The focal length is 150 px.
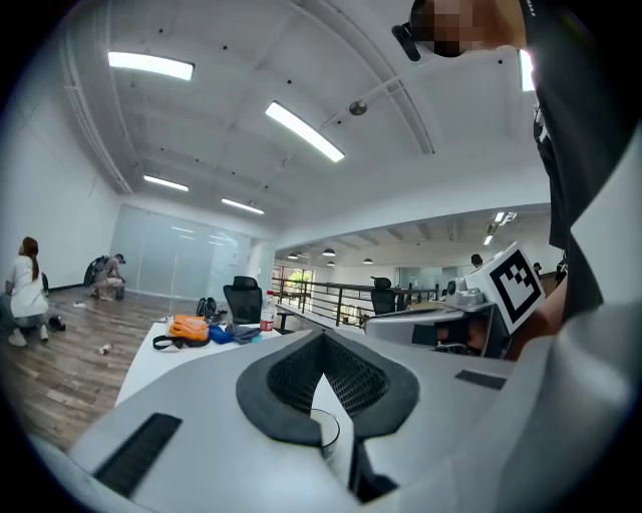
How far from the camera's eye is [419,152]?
2203mm

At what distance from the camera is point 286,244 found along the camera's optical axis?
499.7cm

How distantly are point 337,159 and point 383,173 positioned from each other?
127.9 cm

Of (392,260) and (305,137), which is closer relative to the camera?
(305,137)

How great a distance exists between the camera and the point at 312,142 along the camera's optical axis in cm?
174.3

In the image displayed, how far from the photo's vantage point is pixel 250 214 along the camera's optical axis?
4953 mm

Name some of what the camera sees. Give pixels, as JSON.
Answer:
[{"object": "cup", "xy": [327, 428]}]

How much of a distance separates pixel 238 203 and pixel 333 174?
2645 mm

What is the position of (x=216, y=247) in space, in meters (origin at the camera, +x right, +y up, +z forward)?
(-3.300, 0.216, 4.156)

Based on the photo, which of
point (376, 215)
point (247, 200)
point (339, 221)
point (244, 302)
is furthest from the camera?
point (247, 200)

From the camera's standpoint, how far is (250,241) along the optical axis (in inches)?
196.16

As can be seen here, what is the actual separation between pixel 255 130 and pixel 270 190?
7.000 feet

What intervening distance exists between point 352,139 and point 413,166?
1.241 meters

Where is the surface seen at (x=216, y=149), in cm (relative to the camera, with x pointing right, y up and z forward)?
(-252.8, 251.5, 273.9)

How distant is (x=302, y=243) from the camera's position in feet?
14.581

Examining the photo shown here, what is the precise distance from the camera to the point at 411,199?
229.4 cm

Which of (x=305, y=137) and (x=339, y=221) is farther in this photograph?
(x=339, y=221)

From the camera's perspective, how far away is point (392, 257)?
16.616ft
